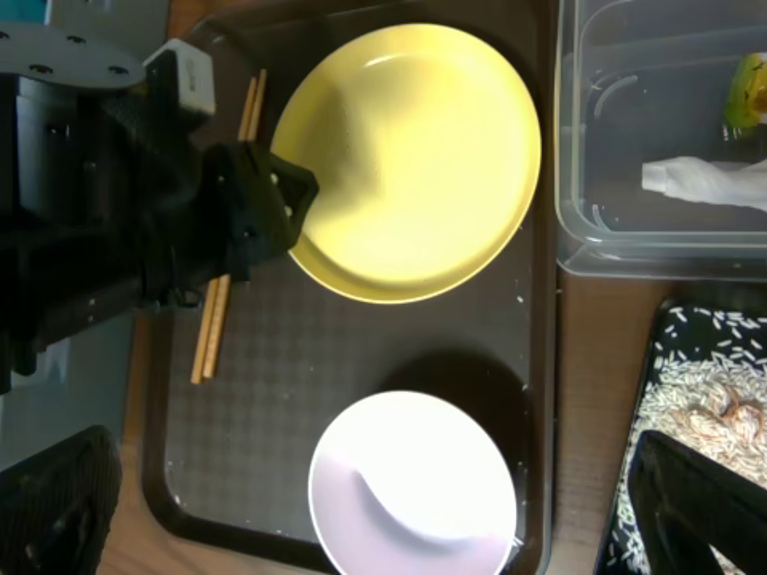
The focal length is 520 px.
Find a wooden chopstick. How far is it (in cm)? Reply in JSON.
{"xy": [218, 294], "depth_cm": 39.1}
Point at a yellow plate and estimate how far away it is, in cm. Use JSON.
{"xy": [409, 125], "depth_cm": 35.2}
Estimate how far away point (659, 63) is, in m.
0.300
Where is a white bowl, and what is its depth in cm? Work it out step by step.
Location: (413, 505)
Endpoints: (309, 483), (512, 483)
Size in pixels = 512 - 309 = 203 px
Physical size: about 11.7 cm
Distance from the camera = focal length * physical size / size in pixels = 520 * 11.7 / 203 = 30.0 cm
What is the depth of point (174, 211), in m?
0.247
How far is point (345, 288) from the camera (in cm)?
35.0
